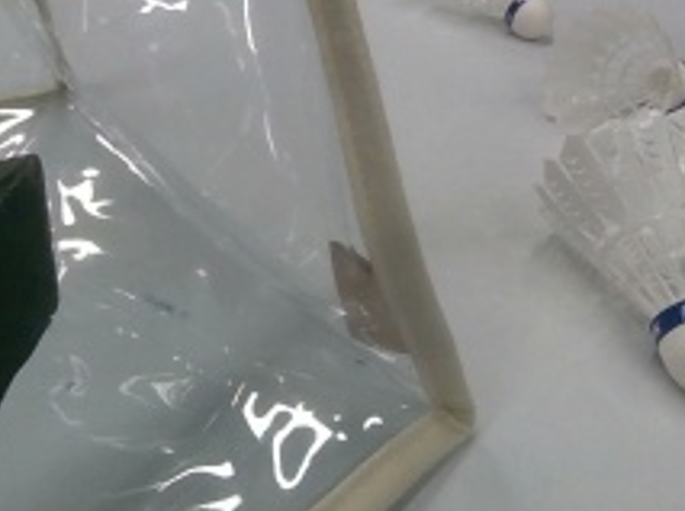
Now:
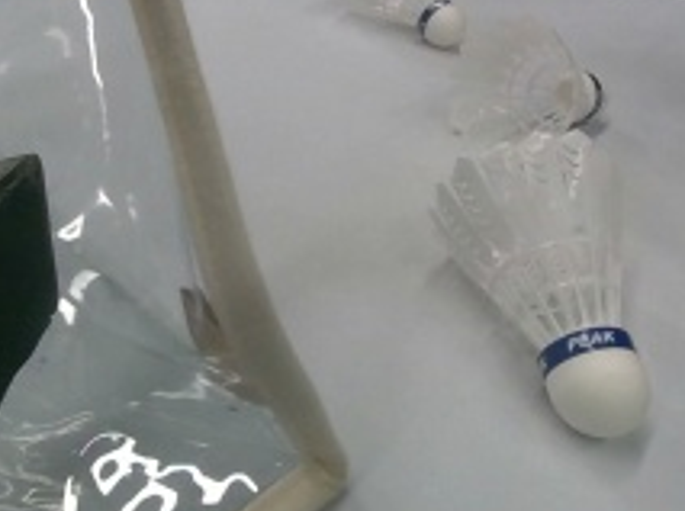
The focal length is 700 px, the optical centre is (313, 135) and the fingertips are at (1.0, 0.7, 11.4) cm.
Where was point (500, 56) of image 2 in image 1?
[594, 45]
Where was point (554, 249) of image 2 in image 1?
[665, 220]
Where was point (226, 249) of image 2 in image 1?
[384, 201]
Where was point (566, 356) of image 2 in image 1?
[679, 321]
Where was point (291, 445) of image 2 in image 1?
[422, 392]
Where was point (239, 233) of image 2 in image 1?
[395, 186]
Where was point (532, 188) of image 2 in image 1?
[643, 162]
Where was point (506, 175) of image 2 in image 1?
[616, 150]
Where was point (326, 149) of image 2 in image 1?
[425, 133]
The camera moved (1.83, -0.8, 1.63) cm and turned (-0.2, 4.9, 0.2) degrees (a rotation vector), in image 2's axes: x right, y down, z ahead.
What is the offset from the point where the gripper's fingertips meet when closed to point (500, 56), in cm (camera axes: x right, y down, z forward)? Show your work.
Match in image 1: (594, 45)
Lens distortion: small, but the shift is too small to rely on once the turn is undone
Depth by eye ≈ 30.5 cm
Right of the camera = (x − centre x) × depth ÷ focal length = (500 − 313) × 30.5 ÷ 700 = 8.1 cm
Down from the camera = (y − centre y) × depth ÷ focal length = (56 − 135) × 30.5 ÷ 700 = -3.4 cm
Offset = (right, down, depth) − fingertips = (8.1, -3.4, 30.5) − (1.0, 0.7, 11.4) = (7.1, -4.1, 19.1) cm
Between the fingers? no
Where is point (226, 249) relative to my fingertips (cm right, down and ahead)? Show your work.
Match in image 1: (384, 201)
Lens distortion: small
With the camera's turn undone = (384, 201) rotated by (0.2, -4.9, -0.2) degrees = (324, 198)
Shift in x = 324 − 226 = 98 px
Pixels from centre = 324 − 313 = 11 px
Depth = (focal length × move right − pixels from centre × move ahead) ÷ shift = (700 × 1.83 − 11 × 1.63) ÷ 98 = (1281 − 17.93) ÷ 98 = 1263.07 ÷ 98 = 12.9 cm
Right of the camera = (x − centre x) × depth ÷ focal length = (226 − 313) × 12.9 ÷ 700 = -1.6 cm
Down from the camera = (y − centre y) × depth ÷ focal length = (249 − 135) × 12.9 ÷ 700 = 2.1 cm
Offset = (right, down, depth) − fingertips = (-1.6, 2.1, 12.9) − (1.0, 0.7, 11.4) = (-2.6, 1.4, 1.5) cm
Between the fingers? maybe
